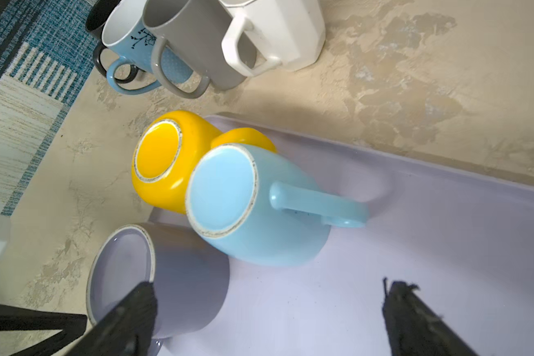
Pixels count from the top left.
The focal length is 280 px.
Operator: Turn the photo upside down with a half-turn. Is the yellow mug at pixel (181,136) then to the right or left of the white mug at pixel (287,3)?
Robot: Right
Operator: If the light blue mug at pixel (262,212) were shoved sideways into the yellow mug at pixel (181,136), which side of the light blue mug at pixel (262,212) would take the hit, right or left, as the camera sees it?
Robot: Left
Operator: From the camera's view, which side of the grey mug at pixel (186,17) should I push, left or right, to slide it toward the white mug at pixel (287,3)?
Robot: Left
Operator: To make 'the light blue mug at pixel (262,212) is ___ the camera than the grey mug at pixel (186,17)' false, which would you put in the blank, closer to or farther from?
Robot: Farther from
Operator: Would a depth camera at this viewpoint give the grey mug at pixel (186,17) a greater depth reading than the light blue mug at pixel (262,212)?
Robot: Yes
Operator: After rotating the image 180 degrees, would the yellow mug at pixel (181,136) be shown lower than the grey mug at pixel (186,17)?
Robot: No
